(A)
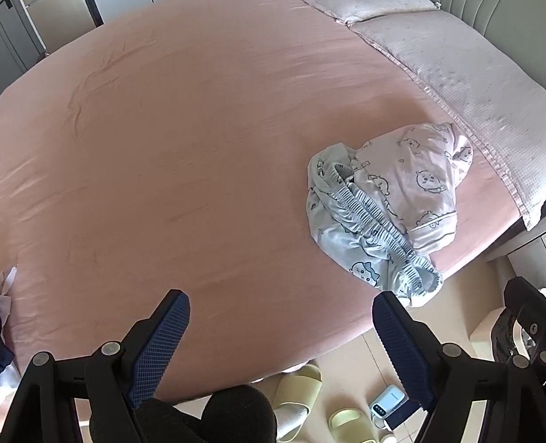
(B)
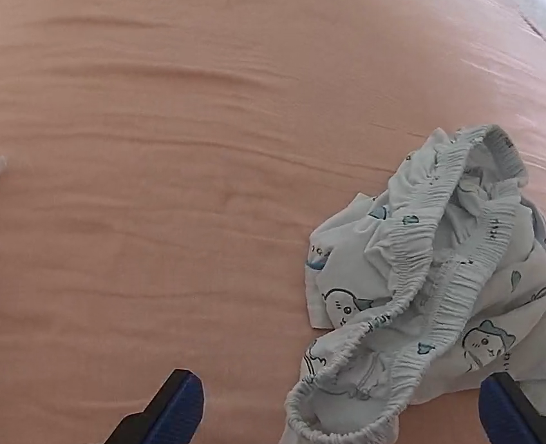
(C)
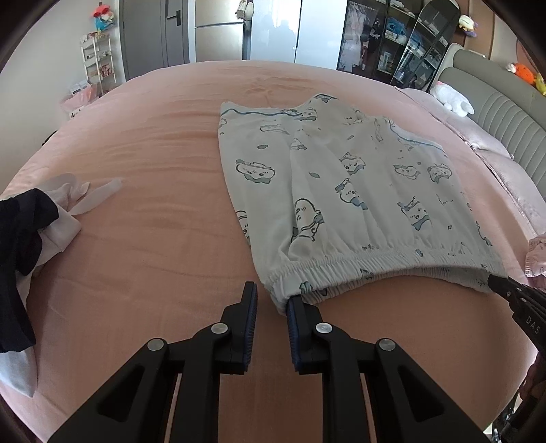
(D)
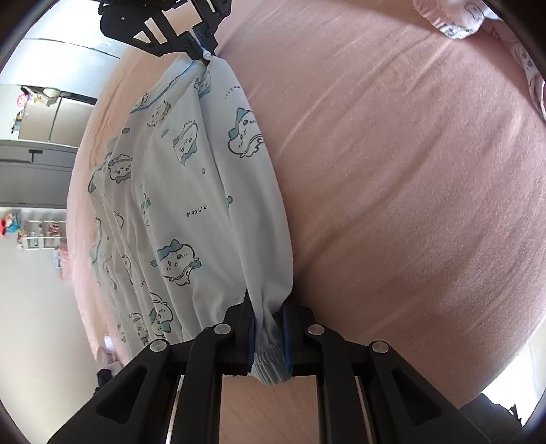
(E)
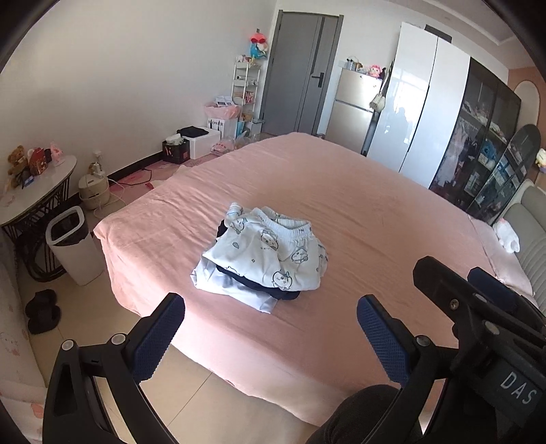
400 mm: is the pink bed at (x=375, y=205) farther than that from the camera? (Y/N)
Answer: Y
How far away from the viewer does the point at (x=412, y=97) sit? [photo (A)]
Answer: 469 mm
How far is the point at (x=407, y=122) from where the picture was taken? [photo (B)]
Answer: 360 mm
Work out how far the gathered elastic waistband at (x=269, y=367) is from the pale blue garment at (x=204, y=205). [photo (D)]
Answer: 103 mm
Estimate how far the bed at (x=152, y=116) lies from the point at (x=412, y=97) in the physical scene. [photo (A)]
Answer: 527 mm
